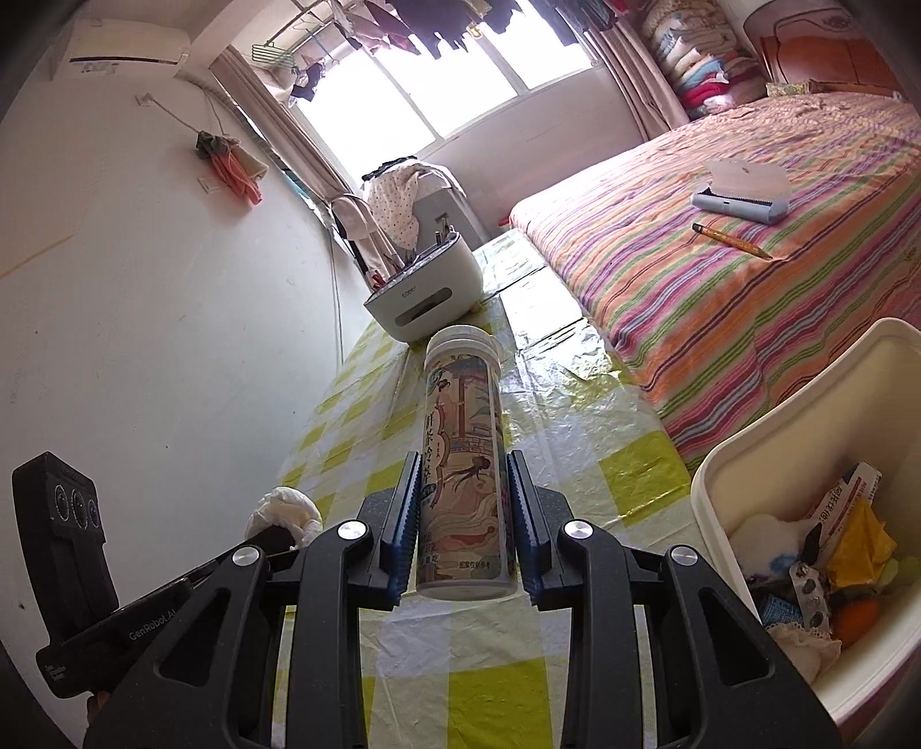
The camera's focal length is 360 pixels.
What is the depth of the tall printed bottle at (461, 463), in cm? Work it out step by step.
Actual size ≈ 2.6 cm
Opposite edges: (423, 463), (505, 463)
Apparent size = 505 - 423 = 82 px
Depth = focal length · actual size / apparent size = 360 · 2.6 / 82 = 11.4 cm
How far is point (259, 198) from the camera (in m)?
1.096
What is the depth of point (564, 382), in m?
0.306
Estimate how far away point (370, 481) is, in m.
0.366
